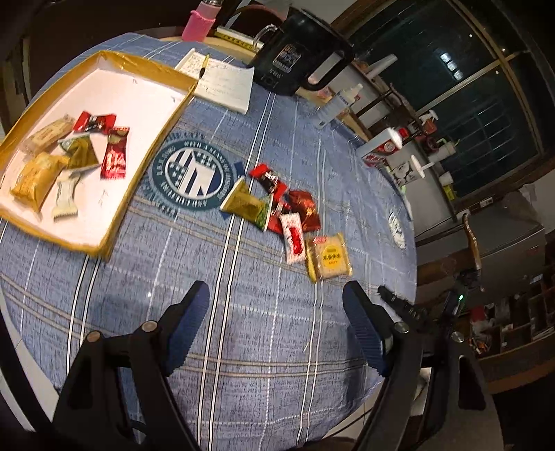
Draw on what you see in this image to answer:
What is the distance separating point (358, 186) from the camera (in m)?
0.534

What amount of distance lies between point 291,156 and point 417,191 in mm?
1569

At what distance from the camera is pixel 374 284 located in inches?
16.64

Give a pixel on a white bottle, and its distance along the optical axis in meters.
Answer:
(338, 100), 0.438 meters

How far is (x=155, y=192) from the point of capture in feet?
0.742

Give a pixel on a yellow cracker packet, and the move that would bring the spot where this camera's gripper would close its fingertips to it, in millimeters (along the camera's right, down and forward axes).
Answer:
[329,258], offset (88, 13, 204)

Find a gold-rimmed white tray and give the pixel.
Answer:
[114,61]

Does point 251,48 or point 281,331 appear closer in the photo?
point 281,331

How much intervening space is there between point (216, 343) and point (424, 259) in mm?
1252

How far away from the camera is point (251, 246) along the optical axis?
280 mm

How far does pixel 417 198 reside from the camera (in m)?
1.492

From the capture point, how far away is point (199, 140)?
290 millimetres

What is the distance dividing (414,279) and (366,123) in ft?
3.987

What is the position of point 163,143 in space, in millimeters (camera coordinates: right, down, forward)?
(-156, -119, 252)

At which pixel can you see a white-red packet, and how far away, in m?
[293,235], 0.308 m

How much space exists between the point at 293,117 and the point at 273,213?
0.305 metres

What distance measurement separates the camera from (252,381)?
210 mm

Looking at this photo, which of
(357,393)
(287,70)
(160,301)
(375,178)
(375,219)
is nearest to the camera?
(160,301)

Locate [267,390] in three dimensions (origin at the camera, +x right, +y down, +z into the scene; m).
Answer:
(-0.009, 0.205, 0.213)

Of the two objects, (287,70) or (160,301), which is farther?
(287,70)

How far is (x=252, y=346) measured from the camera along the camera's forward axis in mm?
229

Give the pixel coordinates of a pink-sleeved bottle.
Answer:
(199, 20)

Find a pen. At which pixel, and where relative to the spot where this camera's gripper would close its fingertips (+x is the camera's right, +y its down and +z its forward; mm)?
(203,70), offset (-153, -369, 212)
